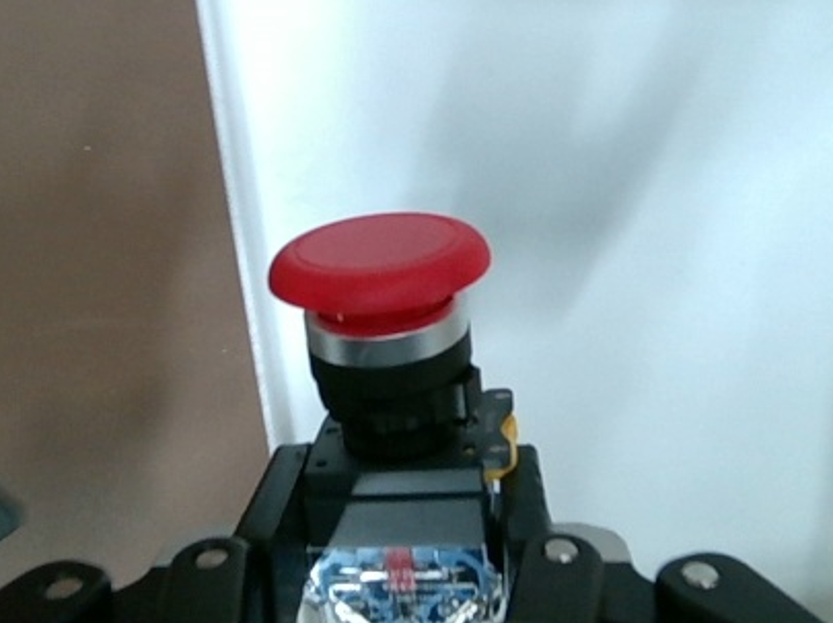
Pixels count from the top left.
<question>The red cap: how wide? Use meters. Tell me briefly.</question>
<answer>Looks like 0.040 meters.</answer>
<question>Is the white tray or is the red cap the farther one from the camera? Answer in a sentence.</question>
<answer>That would be the white tray.</answer>
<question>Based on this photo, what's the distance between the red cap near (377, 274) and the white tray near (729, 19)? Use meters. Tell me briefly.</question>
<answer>About 0.190 meters, straight-line.</answer>
